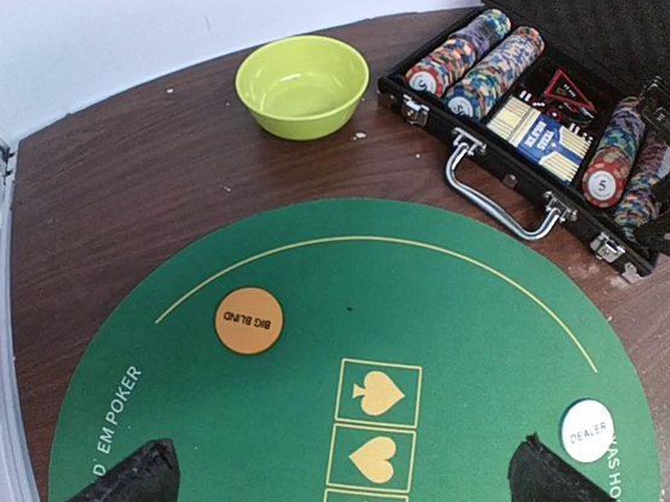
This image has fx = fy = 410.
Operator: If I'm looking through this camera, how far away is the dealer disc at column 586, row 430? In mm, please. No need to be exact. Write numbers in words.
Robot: Two hundred forty-five millimetres.
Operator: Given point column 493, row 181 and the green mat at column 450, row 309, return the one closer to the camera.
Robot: The green mat at column 450, row 309.
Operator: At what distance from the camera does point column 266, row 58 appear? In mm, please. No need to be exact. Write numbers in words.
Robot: Three hundred fifty millimetres.
